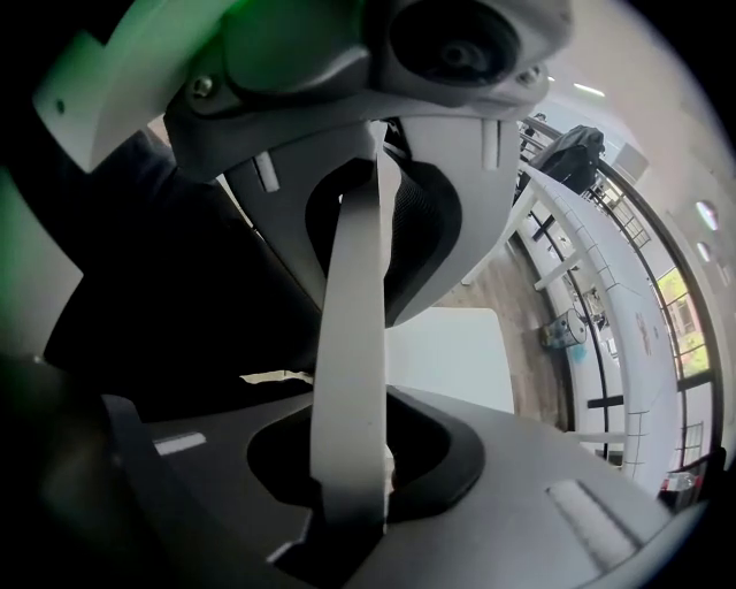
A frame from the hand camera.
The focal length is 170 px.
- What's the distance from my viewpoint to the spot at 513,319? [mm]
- Seen from the camera, the spot at 513,319 lies at a depth of 919 millimeters.
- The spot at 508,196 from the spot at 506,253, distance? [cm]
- The distance from the spot at 508,196 to the spot at 506,253 is 156.0 centimeters.
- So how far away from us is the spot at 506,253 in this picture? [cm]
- Seen from the camera, the spot at 506,253 lies at a depth of 116.4 centimeters.
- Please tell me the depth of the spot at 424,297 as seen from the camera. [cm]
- Relative to the camera, the spot at 424,297 sits at a depth of 10.0 centimeters.
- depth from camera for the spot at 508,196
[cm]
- In this image, the depth of the spot at 508,196 is roughly 5.5 centimeters.
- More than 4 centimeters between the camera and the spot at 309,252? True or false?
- true
